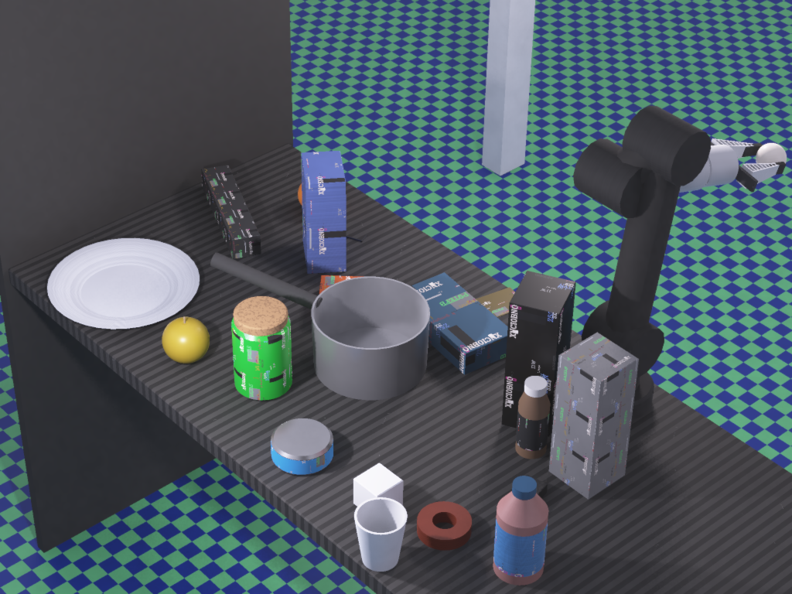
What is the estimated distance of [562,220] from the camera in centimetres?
403.9

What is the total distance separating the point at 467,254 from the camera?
3.93 meters

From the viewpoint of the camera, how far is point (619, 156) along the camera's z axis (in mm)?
2391

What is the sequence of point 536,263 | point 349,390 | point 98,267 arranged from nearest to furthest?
point 349,390, point 98,267, point 536,263

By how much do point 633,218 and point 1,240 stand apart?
3.270 feet

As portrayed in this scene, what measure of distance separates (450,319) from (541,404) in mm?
282

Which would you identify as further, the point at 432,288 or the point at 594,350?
the point at 432,288

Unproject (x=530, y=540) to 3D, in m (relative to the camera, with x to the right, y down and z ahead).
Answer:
(0.167, 0.303, 2.271)

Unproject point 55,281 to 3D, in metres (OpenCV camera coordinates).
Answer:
(-0.520, -0.023, 2.783)

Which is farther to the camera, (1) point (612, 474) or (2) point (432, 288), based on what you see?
(2) point (432, 288)

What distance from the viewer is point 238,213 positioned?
290.0 centimetres

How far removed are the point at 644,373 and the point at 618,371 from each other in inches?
10.71

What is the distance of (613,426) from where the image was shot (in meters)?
2.40

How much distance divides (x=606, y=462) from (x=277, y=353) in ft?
1.58

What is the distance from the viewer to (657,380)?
3605 millimetres

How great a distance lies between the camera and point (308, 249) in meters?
2.81

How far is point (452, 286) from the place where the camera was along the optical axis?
2.75 metres
